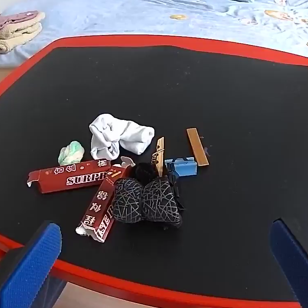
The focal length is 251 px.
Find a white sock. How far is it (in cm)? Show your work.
Location: (119, 136)
Edge pixels: (92, 136), (153, 136)
Size in pixels = 153 − 92 = 61 px
Physical size ≈ 6.7 cm
Depth = focal length × physical size / size in pixels = 251 × 6.7 / 61 = 27.6 cm
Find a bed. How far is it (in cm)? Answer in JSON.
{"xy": [245, 10], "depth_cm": 106.6}
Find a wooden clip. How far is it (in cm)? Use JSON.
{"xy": [159, 151], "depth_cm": 27.0}
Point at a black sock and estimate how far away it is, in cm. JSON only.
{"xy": [147, 203], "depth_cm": 19.9}
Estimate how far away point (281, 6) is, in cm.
121.7
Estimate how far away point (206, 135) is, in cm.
30.3
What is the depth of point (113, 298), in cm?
56.2
